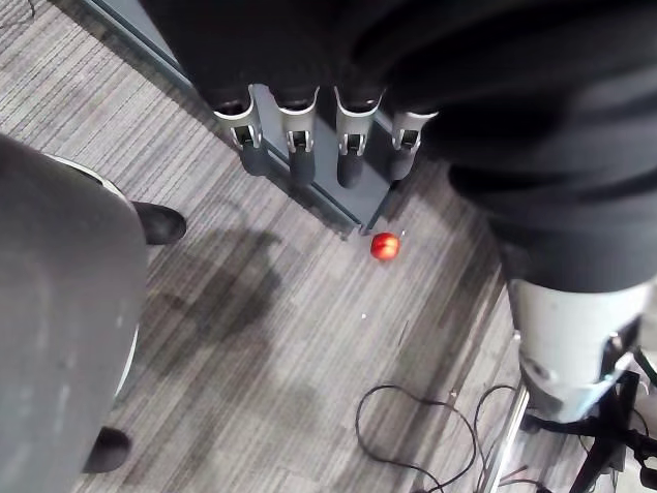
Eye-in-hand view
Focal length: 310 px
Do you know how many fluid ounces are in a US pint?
There are 16 US fluid ounces in a US pint.
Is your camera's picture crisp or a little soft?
A little soft
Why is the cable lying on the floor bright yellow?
The cable on the floor is actually dark, not yellow.
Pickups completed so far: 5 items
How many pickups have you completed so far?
5 items
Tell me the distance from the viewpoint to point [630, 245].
Estimated at 7 centimeters.
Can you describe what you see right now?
I see a small, round red object on a grey striped floor, with robot fingers above it, a dark cable below and large grey and black parts around the edges.
